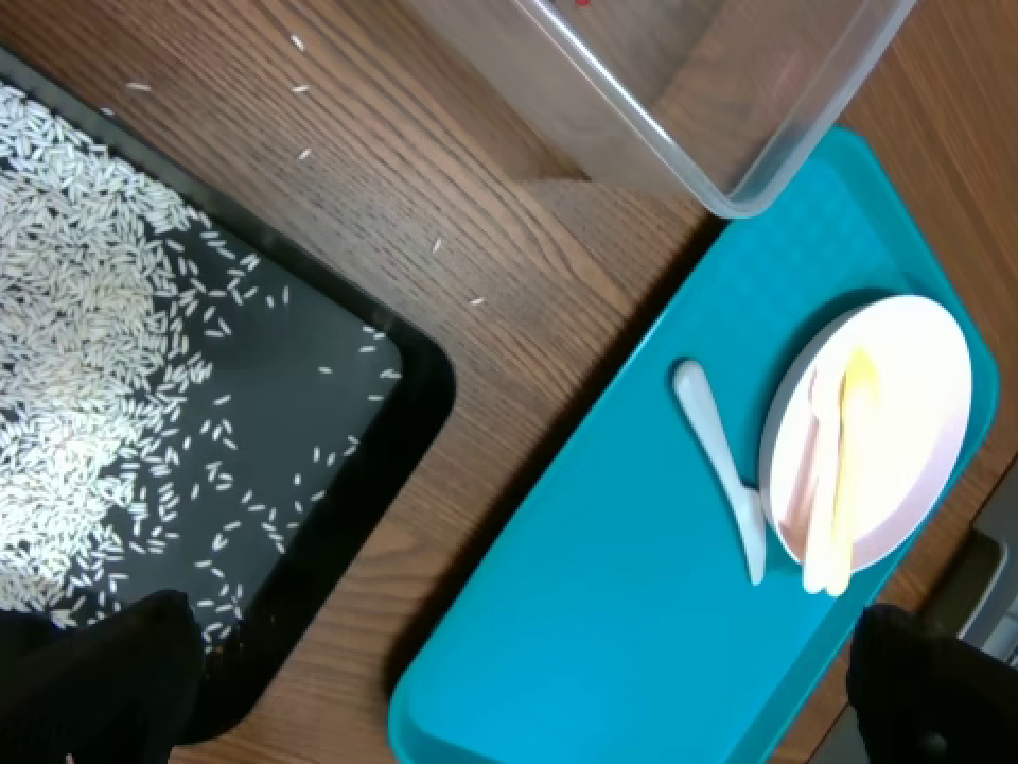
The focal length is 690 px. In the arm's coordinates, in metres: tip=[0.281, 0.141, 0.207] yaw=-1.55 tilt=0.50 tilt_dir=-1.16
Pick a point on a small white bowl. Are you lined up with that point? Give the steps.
Small white bowl: pixel (902, 327)
Spot straight below the gripper: (288, 338)
Error right in the image ≈ 0.366 m
Error up in the image ≈ -0.023 m
Image right, in the arm's axes = (cos(yaw), sin(yaw)) = (cos(-1.55), sin(-1.55)) = (0.021, -1.000)
Image up, in the arm's axes = (-sin(yaw), cos(yaw)) = (1.000, 0.021)
Move = error right · image right + error up · image up = 0.366 · (0.021, -1.000) + (-0.023) · (1.000, 0.021) = (-0.015, -0.366) m
Goal = tip + move = (0.281, 0.141) + (-0.015, -0.366) = (0.266, -0.225) m
Length of the move = √((-0.015)² + (-0.366)²) = 0.366 m
Lined up (within 0.02 m)? 0.366 ≥ 0.02, so no
